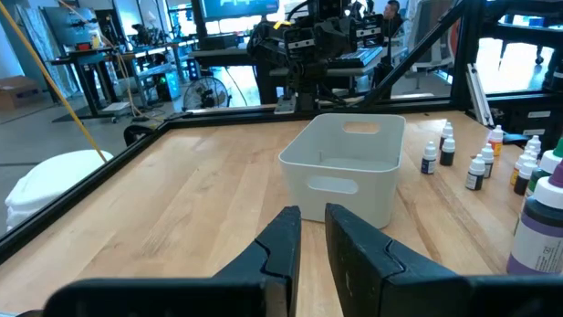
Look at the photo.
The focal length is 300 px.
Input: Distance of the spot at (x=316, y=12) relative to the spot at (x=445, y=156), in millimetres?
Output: 361
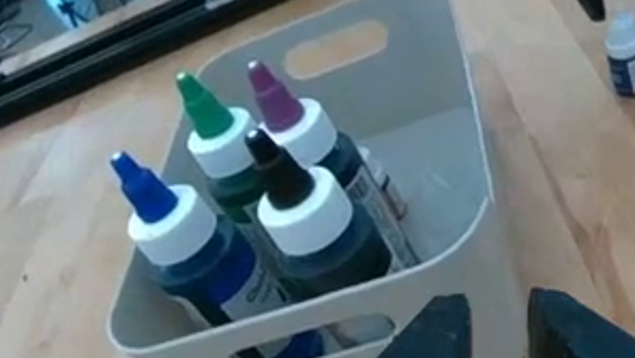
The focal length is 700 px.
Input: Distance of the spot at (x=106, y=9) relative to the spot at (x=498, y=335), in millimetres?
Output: 3279
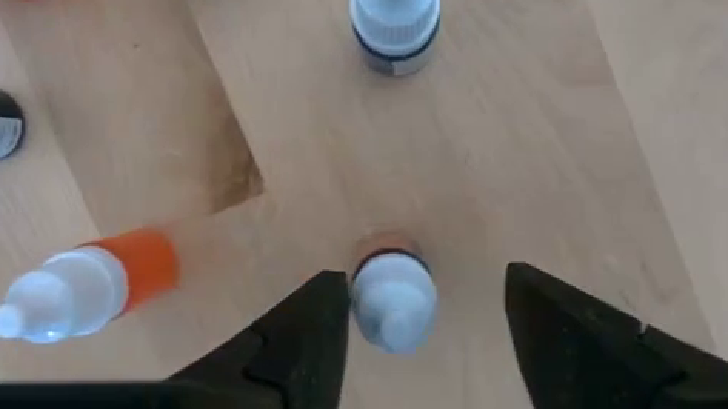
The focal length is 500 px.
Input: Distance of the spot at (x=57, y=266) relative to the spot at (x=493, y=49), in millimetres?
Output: 111
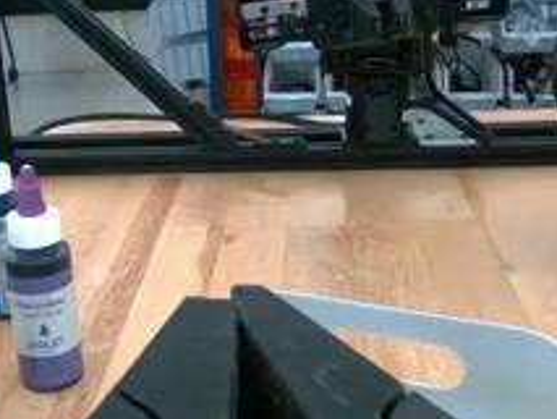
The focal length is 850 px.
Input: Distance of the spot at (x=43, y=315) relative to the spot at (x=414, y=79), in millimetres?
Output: 445
